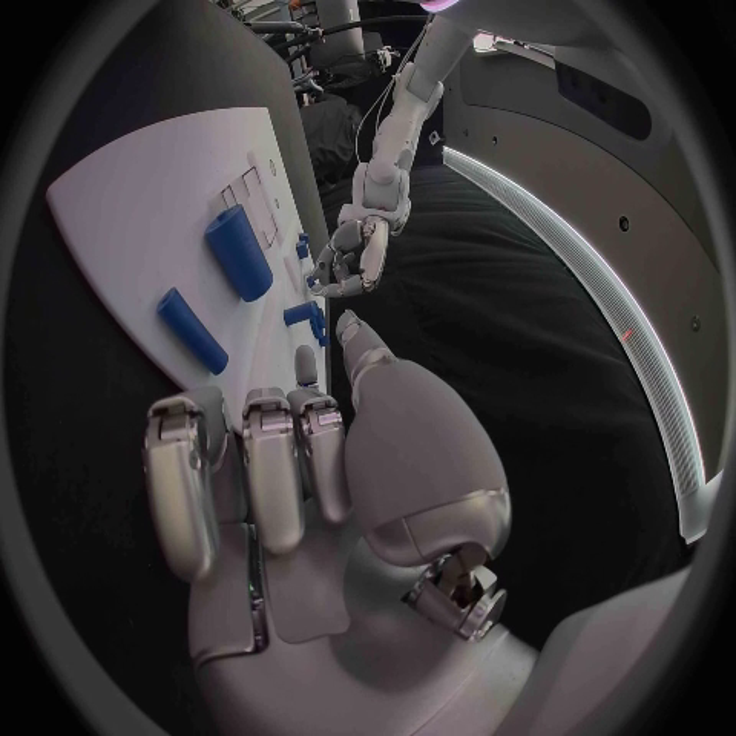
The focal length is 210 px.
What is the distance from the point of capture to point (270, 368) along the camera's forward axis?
0.583 feet

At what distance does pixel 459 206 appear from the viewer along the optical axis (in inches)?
52.31

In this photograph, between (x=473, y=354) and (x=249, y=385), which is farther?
(x=473, y=354)

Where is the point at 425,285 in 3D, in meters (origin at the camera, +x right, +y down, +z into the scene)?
(0.301, -0.305, 0.935)

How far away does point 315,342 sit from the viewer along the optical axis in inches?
14.15

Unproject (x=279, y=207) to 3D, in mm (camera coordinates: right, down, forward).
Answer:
(-124, -187, 255)

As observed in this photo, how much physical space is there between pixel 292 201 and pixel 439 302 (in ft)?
2.412

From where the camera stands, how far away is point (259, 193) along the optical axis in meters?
0.168

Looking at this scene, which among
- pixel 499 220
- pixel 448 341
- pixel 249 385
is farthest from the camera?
pixel 499 220

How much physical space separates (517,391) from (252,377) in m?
0.833

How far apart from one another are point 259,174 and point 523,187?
2115 mm

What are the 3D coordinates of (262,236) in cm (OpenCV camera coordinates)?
(-10.0, -10.2, 17.4)

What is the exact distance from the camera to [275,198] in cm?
23.8

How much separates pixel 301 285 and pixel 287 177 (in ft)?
0.652

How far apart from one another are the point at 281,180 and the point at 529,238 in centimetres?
169.6

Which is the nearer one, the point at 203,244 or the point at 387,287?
the point at 203,244

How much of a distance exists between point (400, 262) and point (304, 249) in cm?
82.4

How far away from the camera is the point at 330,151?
1.031 metres

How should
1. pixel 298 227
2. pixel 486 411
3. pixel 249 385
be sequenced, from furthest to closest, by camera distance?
pixel 486 411 > pixel 298 227 > pixel 249 385

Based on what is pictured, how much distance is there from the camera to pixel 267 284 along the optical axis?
15.4 centimetres

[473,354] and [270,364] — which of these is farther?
[473,354]

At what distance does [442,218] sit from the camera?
1.236 meters

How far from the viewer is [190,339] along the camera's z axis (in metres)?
0.086
